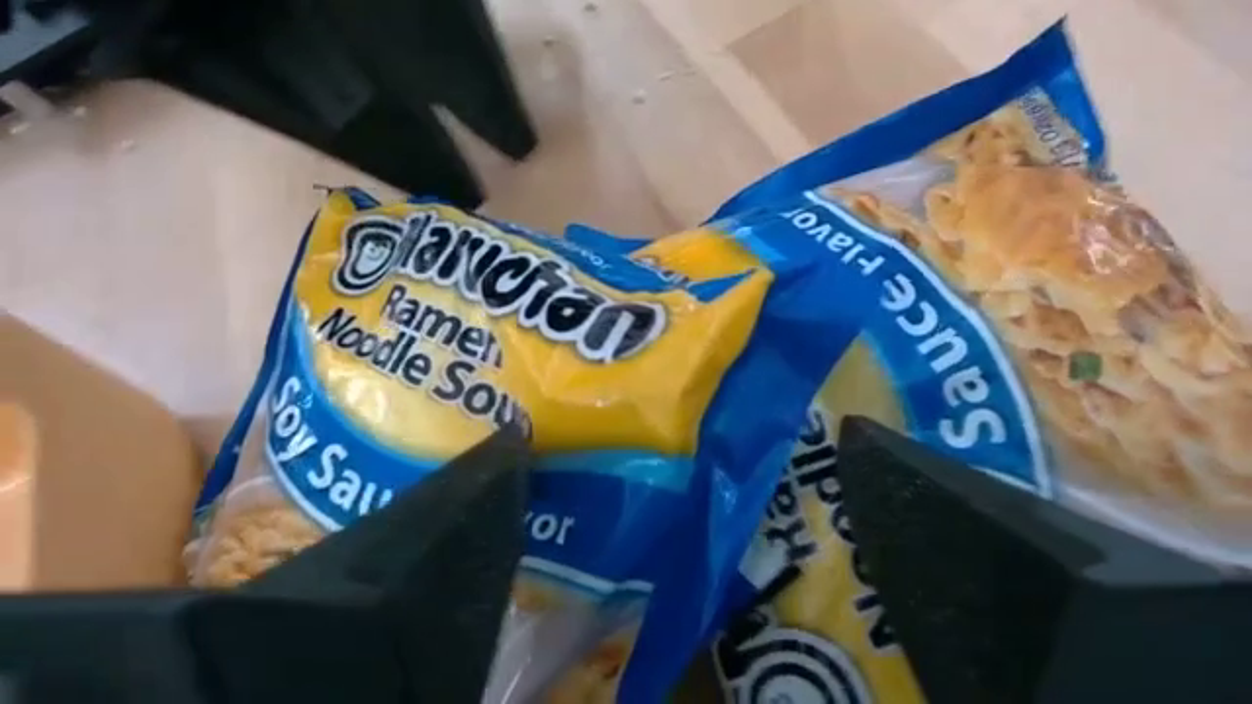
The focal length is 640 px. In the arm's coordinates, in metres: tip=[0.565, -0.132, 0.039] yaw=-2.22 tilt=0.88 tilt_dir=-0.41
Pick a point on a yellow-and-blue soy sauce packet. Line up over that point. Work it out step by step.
Yellow-and-blue soy sauce packet: at (529, 352)
Where the gripper would land: (686, 462)
Offset right in the picture ≈ -0.023 m
Offset up in the picture ≈ 0.017 m
Picture right, in the arm's axes = (cos(yaw), sin(yaw)) = (cos(-2.22), sin(-2.22)) = (-0.605, -0.797)
Picture up, in the arm's axes = (-sin(yaw), cos(yaw)) = (0.797, -0.605)
Move = offset right × picture right + offset up × picture up = -0.023 × (-0.605, -0.797) + 0.017 × (0.797, -0.605) = (0.027, 0.008) m
Target = tip + move = (0.565, -0.132) + (0.027, 0.008) = (0.592, -0.124) m
Distance to move = √(0.027² + 0.008²) = 0.028 m
Lined up before moving (within 0.02 m)? 0.028 ≥ 0.02, so no
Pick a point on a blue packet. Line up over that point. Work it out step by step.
Blue packet: at (979, 233)
Where the gripper would land: (686, 462)
Offset right in the picture ≈ 0.055 m
Offset up in the picture ≈ 0.037 m
Picture right, in the arm's axes = (cos(yaw), sin(yaw)) = (cos(-2.22), sin(-2.22)) = (-0.605, -0.797)
Picture up, in the arm's axes = (-sin(yaw), cos(yaw)) = (0.797, -0.605)
Move = offset right × picture right + offset up × picture up = 0.055 × (-0.605, -0.797) + 0.037 × (0.797, -0.605) = (-0.004, -0.066) m
Target = tip + move = (0.565, -0.132) + (-0.004, -0.066) = (0.561, -0.198) m
Distance to move = √((-0.004)² + (-0.066)²) = 0.066 m
Lined up before moving (within 0.02 m)? 0.066 ≥ 0.02, so no
